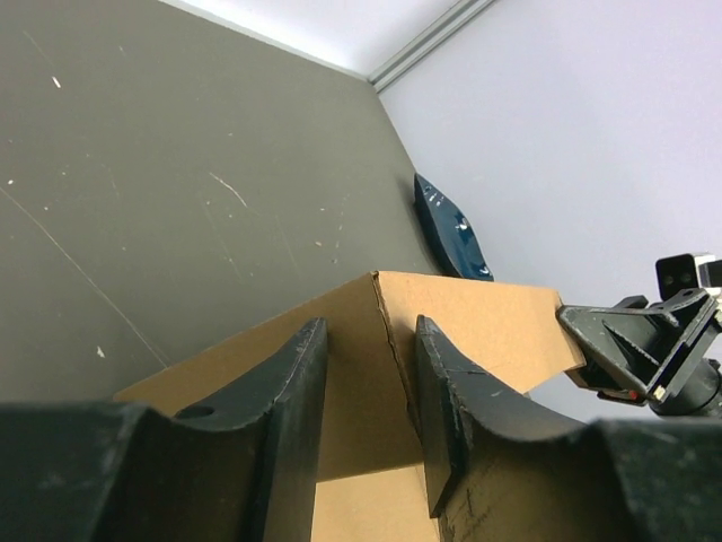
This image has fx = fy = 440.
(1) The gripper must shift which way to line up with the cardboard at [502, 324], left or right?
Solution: right
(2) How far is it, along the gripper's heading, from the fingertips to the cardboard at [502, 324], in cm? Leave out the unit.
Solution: 4.0
